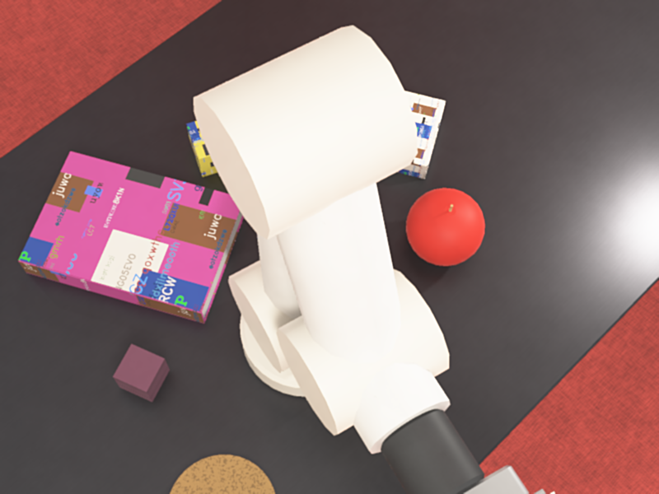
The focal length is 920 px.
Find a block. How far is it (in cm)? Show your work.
Pixel: (142, 372)
Opposite edges: (121, 362), (161, 382)
Size in pixels = √((161 − 121)² + (382 − 362)²) = 45 px
Physical size ≈ 4.1 cm
Depth = focal length × physical size / size in pixels = 920 × 4.1 / 45 = 83.8 cm
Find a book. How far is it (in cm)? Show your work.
Pixel: (134, 236)
Opposite edges: (43, 209), (227, 261)
Size in pixels = √((227 − 43)² + (261 − 209)²) = 191 px
Physical size ≈ 18.7 cm
Depth = focal length × physical size / size in pixels = 920 × 18.7 / 191 = 90.1 cm
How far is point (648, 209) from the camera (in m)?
0.948
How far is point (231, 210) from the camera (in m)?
0.905
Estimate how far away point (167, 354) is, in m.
0.872
